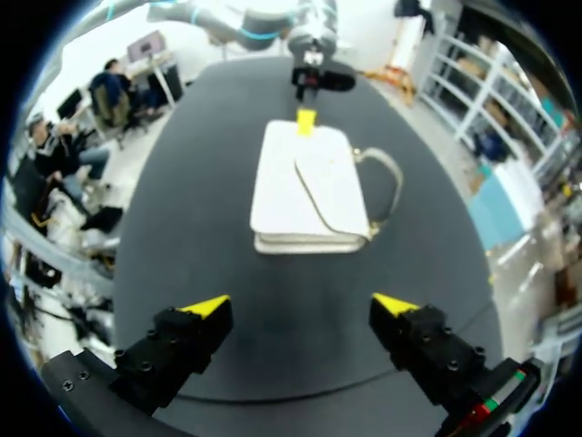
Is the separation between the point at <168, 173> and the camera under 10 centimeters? no
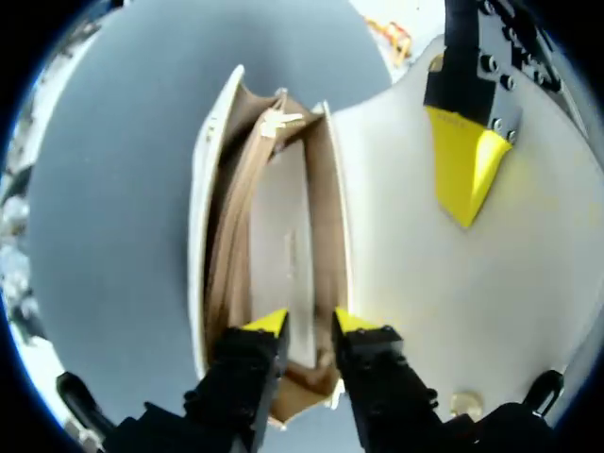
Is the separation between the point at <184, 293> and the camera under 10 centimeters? no
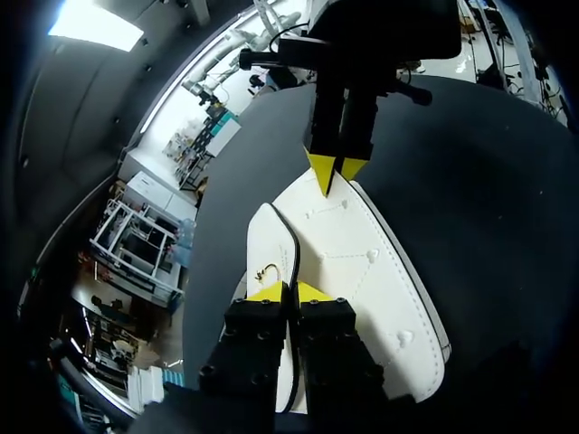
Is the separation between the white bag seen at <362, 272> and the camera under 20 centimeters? yes
